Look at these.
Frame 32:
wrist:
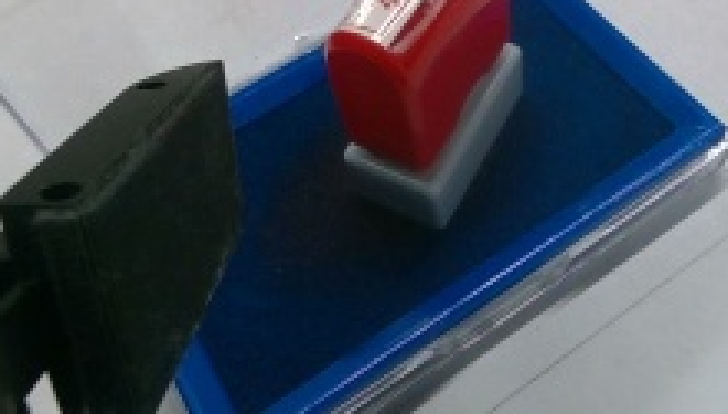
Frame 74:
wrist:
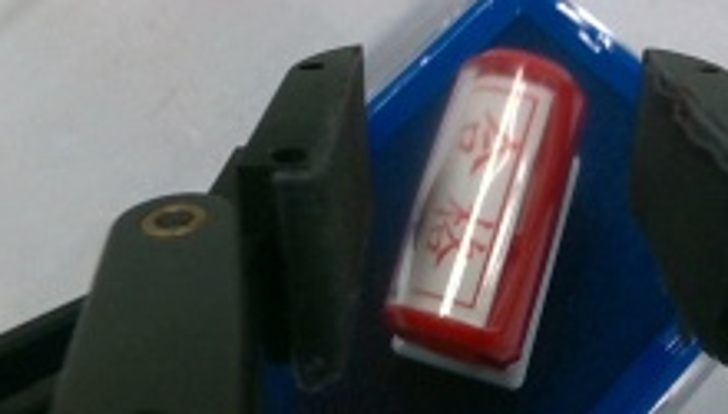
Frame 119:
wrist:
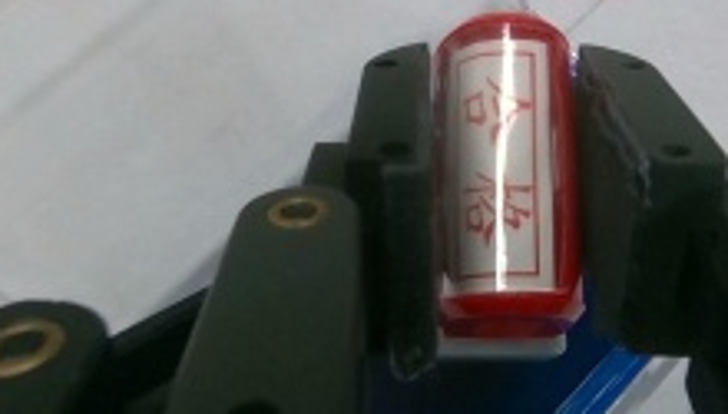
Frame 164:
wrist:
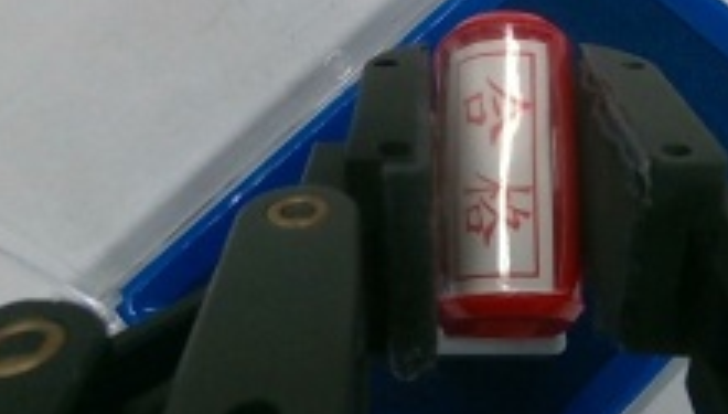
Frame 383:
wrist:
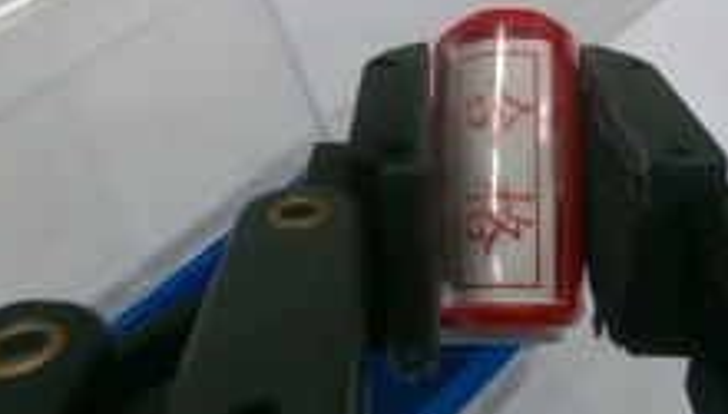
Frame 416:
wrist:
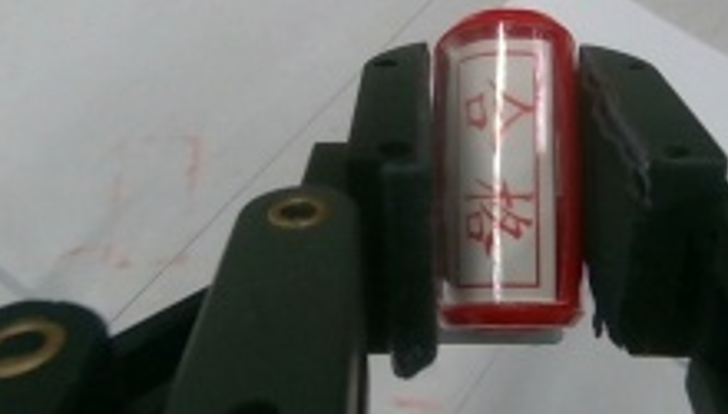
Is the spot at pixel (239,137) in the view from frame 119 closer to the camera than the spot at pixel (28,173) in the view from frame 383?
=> yes
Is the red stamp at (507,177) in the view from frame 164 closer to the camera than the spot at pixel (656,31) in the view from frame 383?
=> yes
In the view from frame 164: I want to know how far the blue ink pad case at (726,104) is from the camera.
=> about 0.137 m
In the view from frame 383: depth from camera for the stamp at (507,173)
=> about 0.102 m
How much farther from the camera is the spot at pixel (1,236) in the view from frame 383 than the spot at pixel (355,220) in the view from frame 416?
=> 0.153 m
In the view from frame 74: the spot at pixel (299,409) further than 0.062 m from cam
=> yes
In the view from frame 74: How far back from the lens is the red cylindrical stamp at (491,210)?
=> about 0.113 m
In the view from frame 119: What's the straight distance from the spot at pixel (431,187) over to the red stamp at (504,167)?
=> about 0.020 m
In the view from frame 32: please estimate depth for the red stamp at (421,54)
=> about 0.127 m
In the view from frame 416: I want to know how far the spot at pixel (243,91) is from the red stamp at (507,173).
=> about 0.159 m
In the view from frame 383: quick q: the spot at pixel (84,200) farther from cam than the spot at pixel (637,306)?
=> yes
